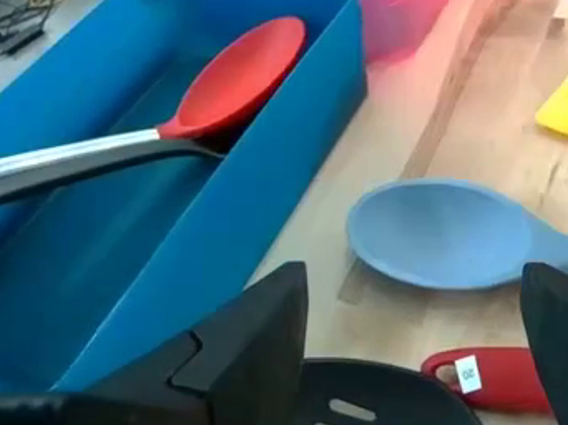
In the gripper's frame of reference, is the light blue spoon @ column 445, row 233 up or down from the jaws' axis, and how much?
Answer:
0.047 m down
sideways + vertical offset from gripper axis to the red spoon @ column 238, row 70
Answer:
0.090 m left / 0.012 m up
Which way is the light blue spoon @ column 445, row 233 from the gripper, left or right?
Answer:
Right
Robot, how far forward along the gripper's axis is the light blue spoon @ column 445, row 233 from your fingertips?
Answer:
0.128 m
